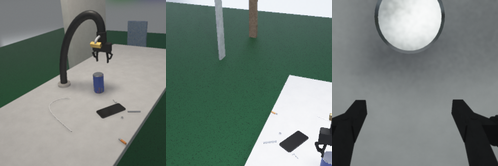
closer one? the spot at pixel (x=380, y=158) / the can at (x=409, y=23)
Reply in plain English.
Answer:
The can at (x=409, y=23).
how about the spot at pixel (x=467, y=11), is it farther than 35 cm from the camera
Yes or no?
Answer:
no
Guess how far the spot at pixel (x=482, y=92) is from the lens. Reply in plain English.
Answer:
The spot at pixel (x=482, y=92) sits about 33 cm away.
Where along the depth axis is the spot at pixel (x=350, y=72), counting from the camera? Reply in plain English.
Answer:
About 30 cm from the camera.
